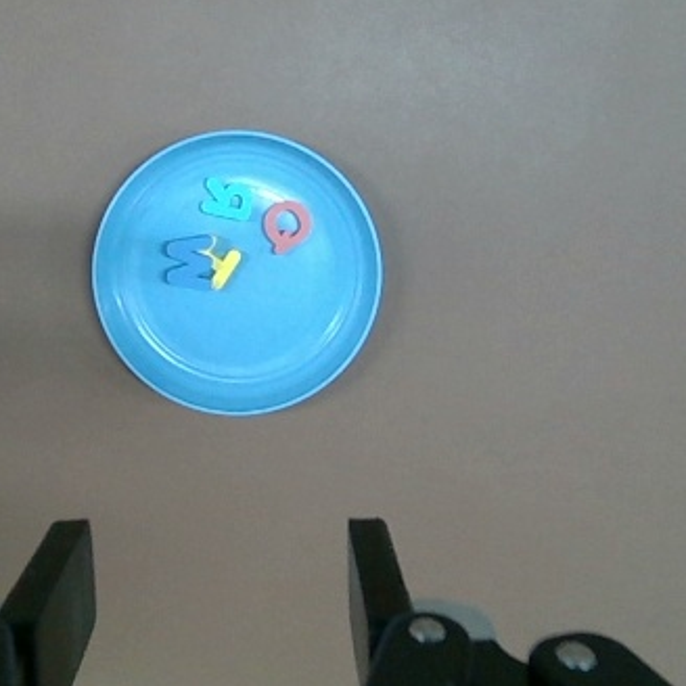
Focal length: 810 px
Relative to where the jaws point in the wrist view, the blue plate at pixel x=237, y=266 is 0.7 centimeters up.
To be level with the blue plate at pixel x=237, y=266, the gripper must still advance 40.9 centimeters.
